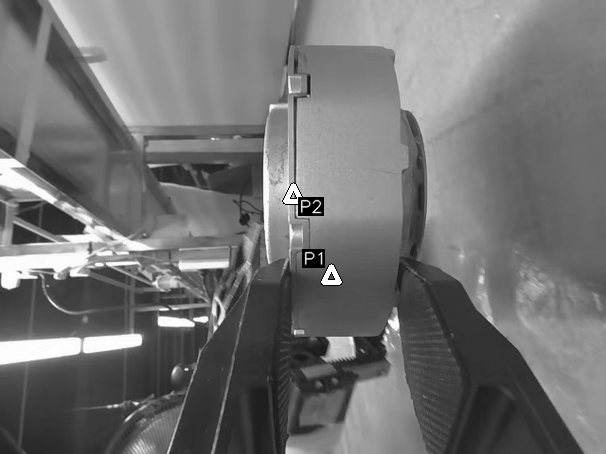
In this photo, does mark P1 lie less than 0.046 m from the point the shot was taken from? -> nope
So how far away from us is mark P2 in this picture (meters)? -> approx. 0.09 m
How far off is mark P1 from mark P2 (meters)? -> approx. 0.02 m
